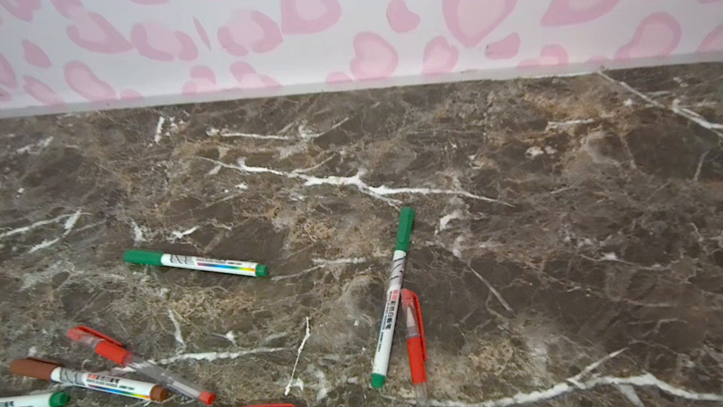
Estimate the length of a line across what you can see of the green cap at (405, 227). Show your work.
Real span ≈ 3.7 cm
Opposite edges: (402, 251), (408, 207)
Span in pixels = sqrt((408 - 402)^2 + (251 - 207)^2) = 44 px
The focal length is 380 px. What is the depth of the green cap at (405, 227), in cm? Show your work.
Depth = focal length * real span / span in pixels = 380 * 3.7 / 44 = 32.0 cm
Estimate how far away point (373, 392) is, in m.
0.270
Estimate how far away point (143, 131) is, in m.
0.449
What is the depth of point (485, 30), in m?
0.404
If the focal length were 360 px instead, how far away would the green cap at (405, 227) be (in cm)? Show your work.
Depth = focal length * real span / span in pixels = 360 * 3.7 / 44 = 30.3 cm
